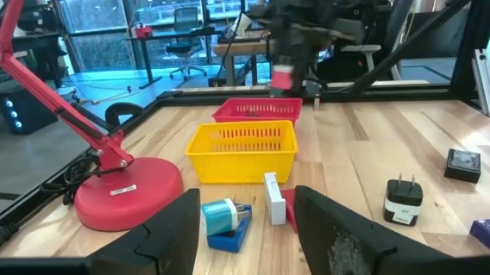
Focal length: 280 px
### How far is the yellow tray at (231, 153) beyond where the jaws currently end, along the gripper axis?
24.8cm

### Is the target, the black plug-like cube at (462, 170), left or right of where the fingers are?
right

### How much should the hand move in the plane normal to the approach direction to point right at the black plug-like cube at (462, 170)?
right by 29.7cm; down by 9.3cm

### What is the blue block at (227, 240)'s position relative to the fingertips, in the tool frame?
left by 0.8cm; down by 13.4cm; forward by 14.3cm

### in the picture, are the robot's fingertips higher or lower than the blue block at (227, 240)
higher

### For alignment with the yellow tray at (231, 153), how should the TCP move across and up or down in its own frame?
left by 0.2cm; down by 7.8cm

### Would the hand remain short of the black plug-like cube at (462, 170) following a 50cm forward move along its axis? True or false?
false

